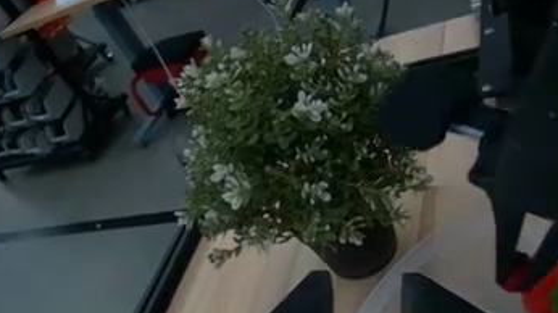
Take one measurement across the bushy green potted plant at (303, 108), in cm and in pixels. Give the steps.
True size ~ 14.9 cm
Endpoints: (302, 13), (305, 242)
Size in pixels = sqrt((305 - 302)**2 + (242 - 13)**2) = 229 px
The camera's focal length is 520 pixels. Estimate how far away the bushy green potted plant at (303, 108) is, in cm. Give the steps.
Distance from the camera = focal length * true size / size in pixels = 520 * 14.9 / 229 = 33.8 cm
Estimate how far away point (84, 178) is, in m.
2.851
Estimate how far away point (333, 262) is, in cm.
43.8
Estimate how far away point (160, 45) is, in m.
2.698
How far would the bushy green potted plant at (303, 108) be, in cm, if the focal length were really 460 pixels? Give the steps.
Distance from the camera = focal length * true size / size in pixels = 460 * 14.9 / 229 = 29.9 cm
